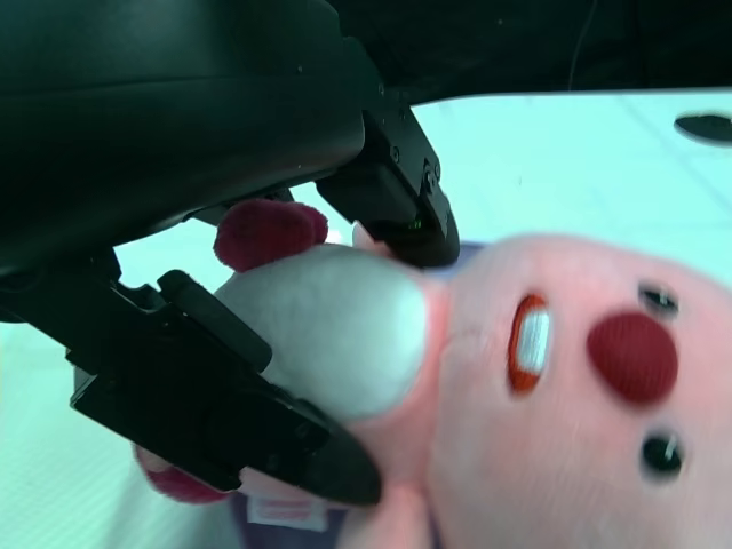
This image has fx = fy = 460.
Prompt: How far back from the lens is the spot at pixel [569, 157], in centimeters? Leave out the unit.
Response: 37.4

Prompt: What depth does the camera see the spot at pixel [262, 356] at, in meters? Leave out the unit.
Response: 0.086

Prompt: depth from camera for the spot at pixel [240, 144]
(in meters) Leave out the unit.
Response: 0.067

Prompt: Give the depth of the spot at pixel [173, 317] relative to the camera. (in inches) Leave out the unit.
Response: 3.0

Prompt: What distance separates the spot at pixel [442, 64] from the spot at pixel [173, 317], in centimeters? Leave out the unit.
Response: 71.9

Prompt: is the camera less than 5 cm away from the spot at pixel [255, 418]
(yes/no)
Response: no

